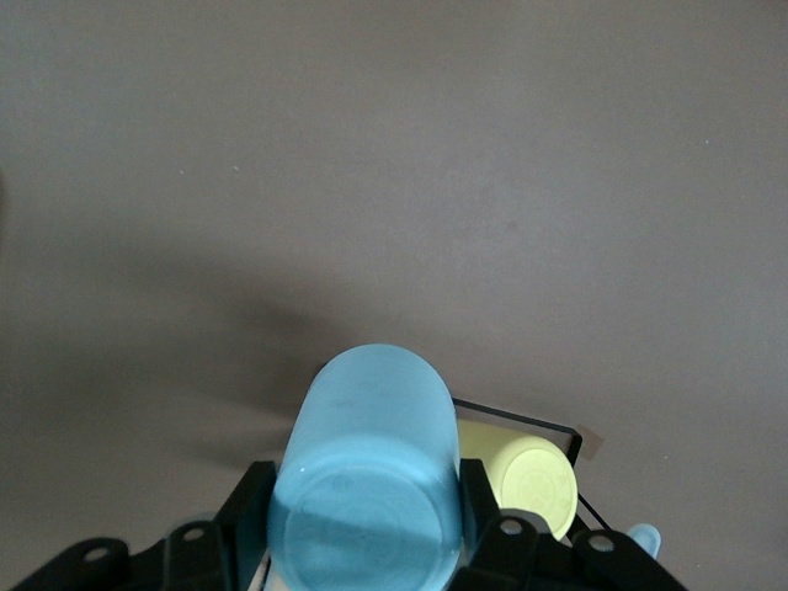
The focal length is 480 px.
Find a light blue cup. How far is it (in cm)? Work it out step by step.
Position in the image: (365, 516)
Opposite edges: (281, 467), (457, 467)
Size in the image = 457 - 281 = 176 px
Physical size ≈ 5.1 cm
Distance from the camera = focal length * physical size / size in the image = 480 * 5.1 / 176 = 13.9 cm
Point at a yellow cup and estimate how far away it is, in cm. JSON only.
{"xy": [530, 473], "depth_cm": 25.1}
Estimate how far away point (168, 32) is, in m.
0.343
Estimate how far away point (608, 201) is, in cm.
39.2
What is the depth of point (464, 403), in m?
0.401
